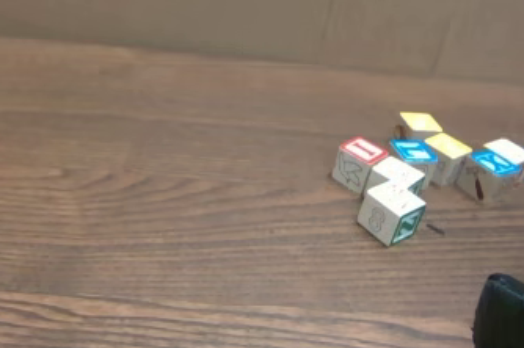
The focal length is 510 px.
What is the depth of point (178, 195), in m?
0.387
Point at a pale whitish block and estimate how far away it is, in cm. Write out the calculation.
Pixel: (393, 207)
Opposite edges: (364, 195), (415, 229)
Apparent span = sqrt((415 - 364)**2 + (229 - 195)**2) = 61 px
Physical span ~ 4.3 cm
Depth = focal length * physical span / apparent span = 510 * 4.3 / 61 = 36.0 cm
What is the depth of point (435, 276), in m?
0.337
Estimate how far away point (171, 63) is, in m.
0.592
